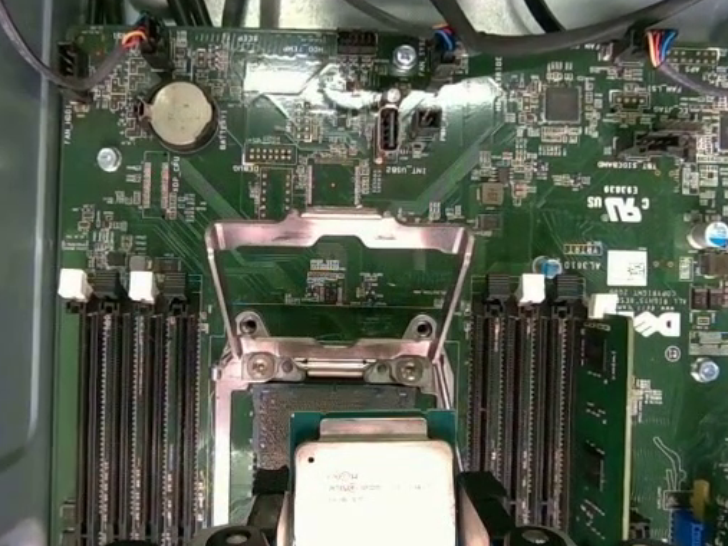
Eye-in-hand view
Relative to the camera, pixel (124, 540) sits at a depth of 4 inches.
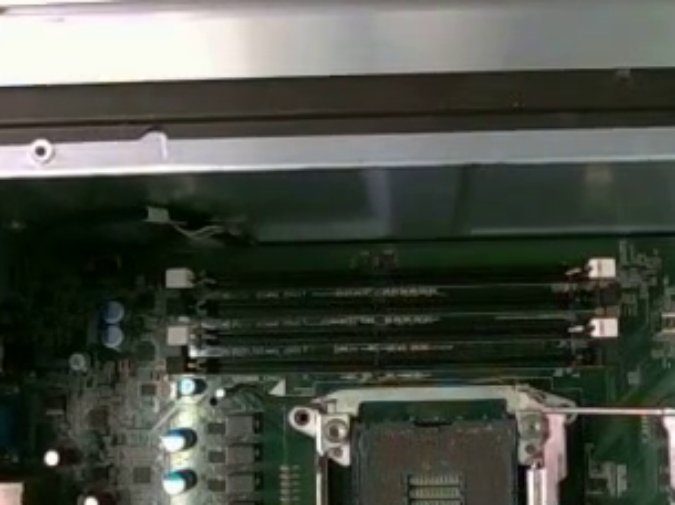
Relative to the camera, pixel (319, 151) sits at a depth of 7 inches.
